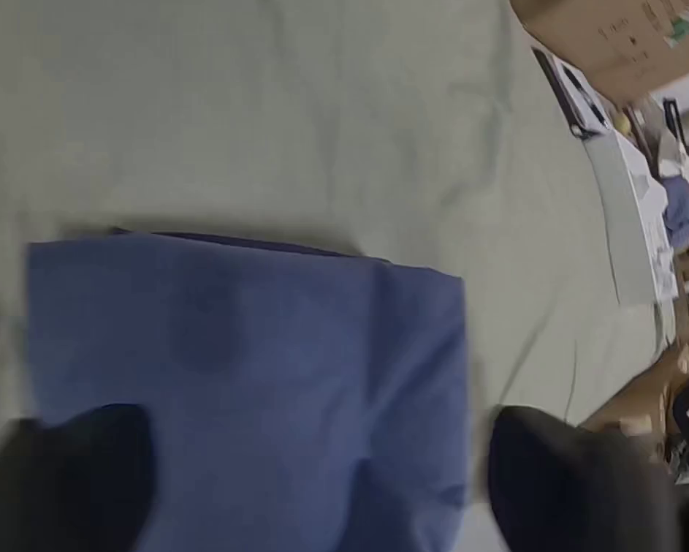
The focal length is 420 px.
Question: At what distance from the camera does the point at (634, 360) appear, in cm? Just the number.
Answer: 57.8

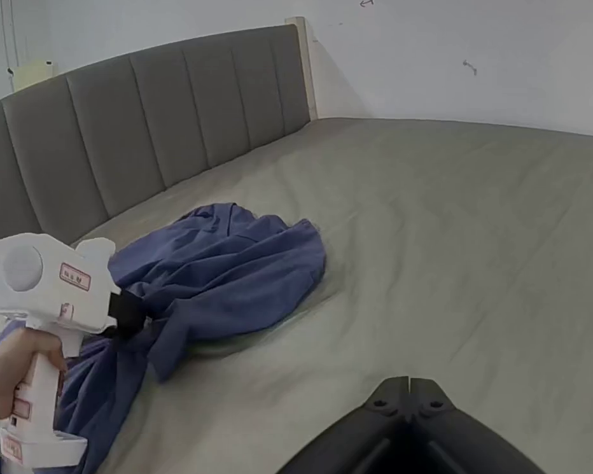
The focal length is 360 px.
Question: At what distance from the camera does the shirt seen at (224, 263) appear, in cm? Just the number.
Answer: 47.9

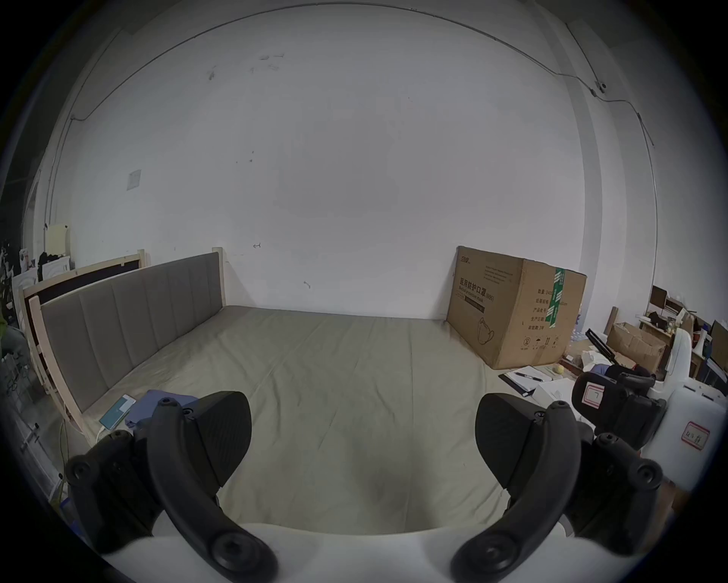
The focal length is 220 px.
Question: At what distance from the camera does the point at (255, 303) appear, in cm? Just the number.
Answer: 130.1

